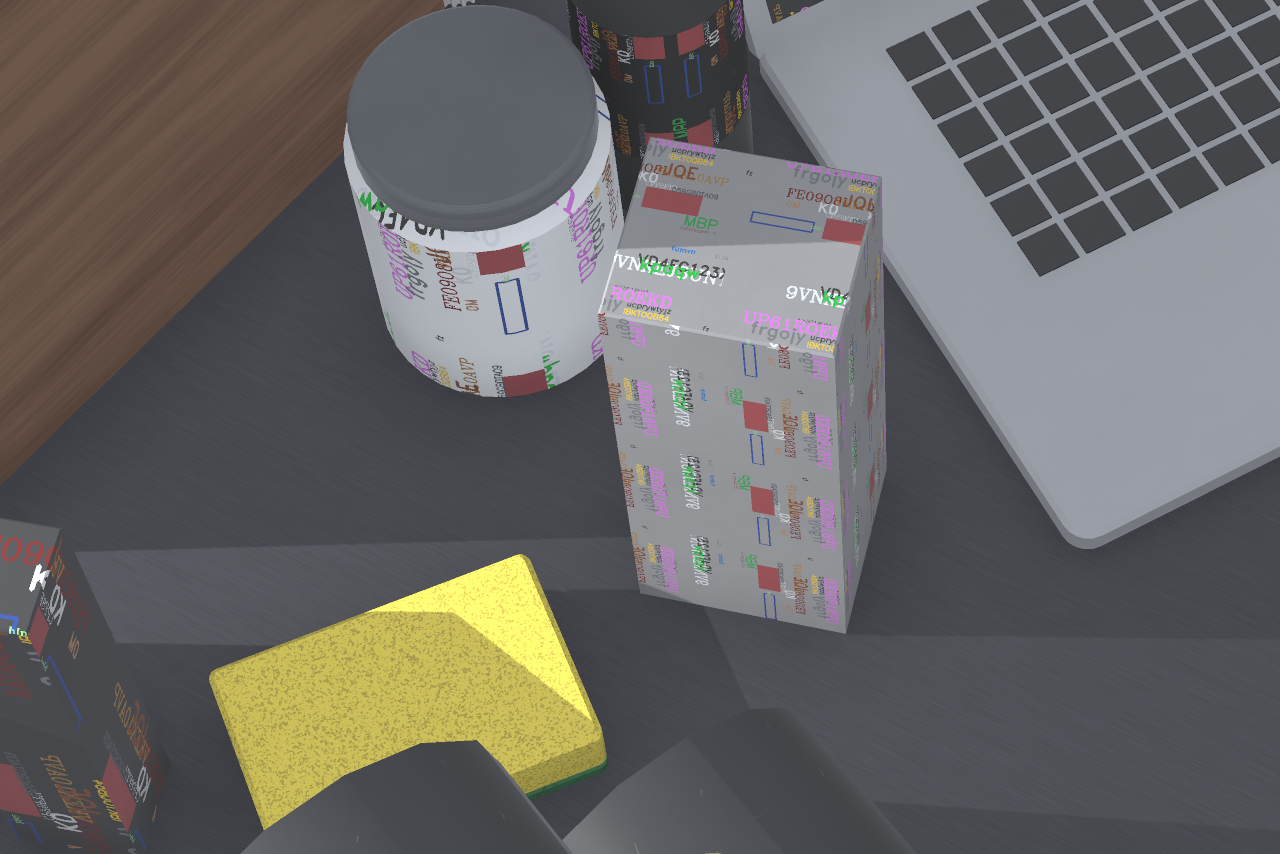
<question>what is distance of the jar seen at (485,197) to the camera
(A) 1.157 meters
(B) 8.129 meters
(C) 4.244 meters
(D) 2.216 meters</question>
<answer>(A) 1.157 meters</answer>
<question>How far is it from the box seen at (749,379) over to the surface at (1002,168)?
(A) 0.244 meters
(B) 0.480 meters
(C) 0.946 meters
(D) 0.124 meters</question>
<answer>(A) 0.244 meters</answer>
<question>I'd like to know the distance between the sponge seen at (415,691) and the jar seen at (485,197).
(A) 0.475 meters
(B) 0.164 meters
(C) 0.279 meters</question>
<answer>(B) 0.164 meters</answer>
